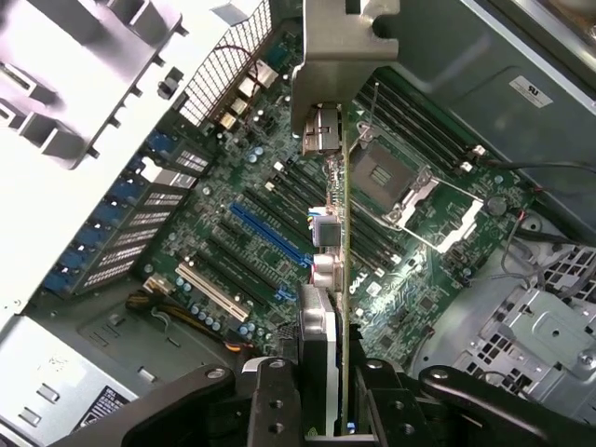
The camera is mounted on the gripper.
Input: How much further from the camera does the point at (93,411) appear to be than the point at (396,415)? Tell me briefly.
Output: Approximately 0.156 meters.
Input: How far do you reckon the point at (329,356) is from the open processor socket at (392,178)? Answer in a sentence.
Output: My estimate is 0.283 meters.
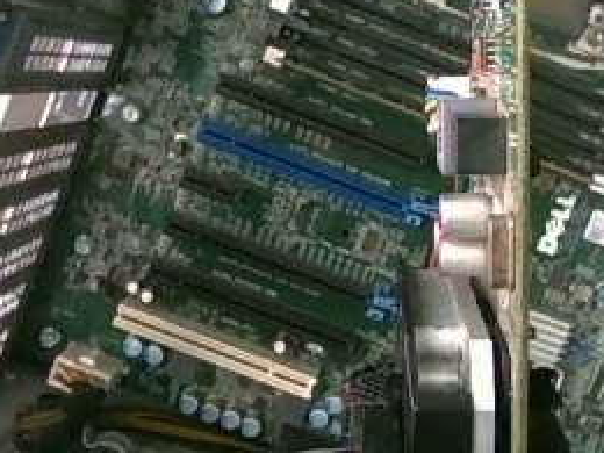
Input: How far do you reckon the point at (1,152) is from the point at (210,377)? Answer in a sentence.
Output: My estimate is 0.142 meters.
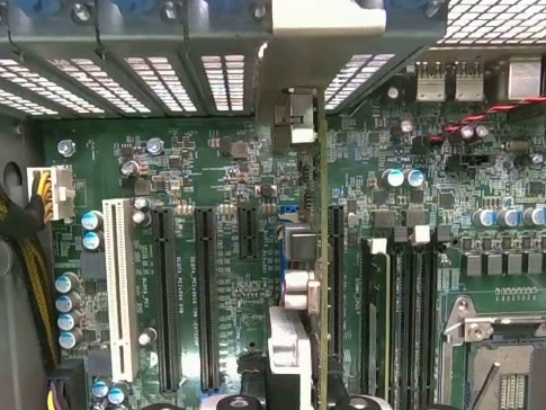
Input: How far do you reckon the motherboard at (241,162) is from the point at (19,139)? Answer in a sentence.
Output: My estimate is 0.101 meters.
